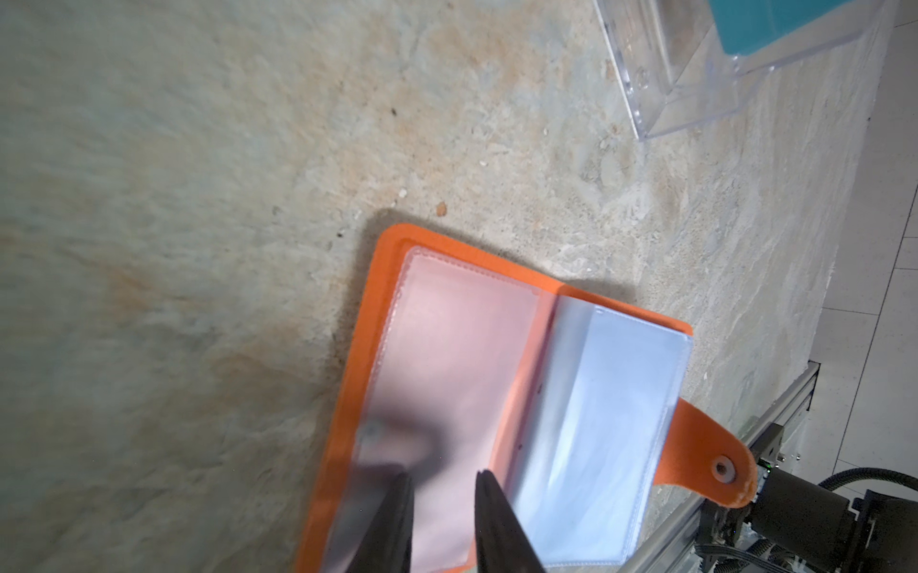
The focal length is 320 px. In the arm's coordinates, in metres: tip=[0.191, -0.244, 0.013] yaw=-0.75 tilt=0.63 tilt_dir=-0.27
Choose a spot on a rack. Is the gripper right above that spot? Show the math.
Rack: at (660, 74)
Spot straight below the gripper: (429, 478)
Gap right in the picture ≈ 0.114 m
Gap up in the picture ≈ 0.131 m
Picture right, in the arm's axes = (cos(yaw), sin(yaw)) = (cos(-0.75), sin(-0.75)) = (0.732, -0.682)
Picture up, in the arm's axes = (-sin(yaw), cos(yaw)) = (0.682, 0.732)
Move = gap right × picture right + gap up × picture up = 0.114 × (0.732, -0.682) + 0.131 × (0.682, 0.732) = (0.173, 0.018) m
Goal = tip + move = (0.191, -0.244) + (0.173, 0.018) = (0.364, -0.226) m
Length of the move = √(0.173² + 0.018²) = 0.174 m
Lined up (within 0.02 m)? 0.174 ≥ 0.02, so no
